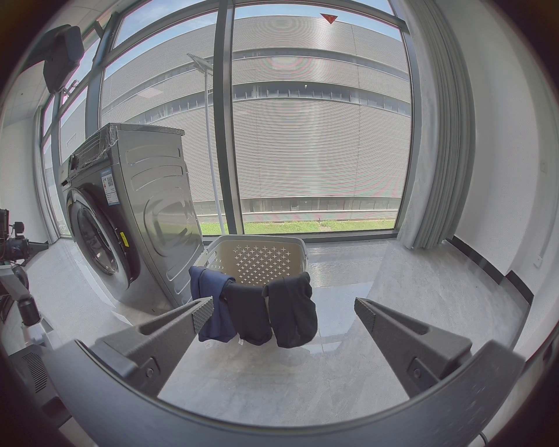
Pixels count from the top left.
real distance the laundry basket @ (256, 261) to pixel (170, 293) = 0.396 meters.
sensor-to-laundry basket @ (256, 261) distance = 0.674 meters.
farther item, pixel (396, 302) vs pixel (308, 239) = Pixel (308, 239).
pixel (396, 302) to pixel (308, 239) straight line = 0.750 meters.
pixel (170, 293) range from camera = 0.497 meters.
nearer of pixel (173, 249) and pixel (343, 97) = Pixel (173, 249).
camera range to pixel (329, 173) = 1.060 meters.
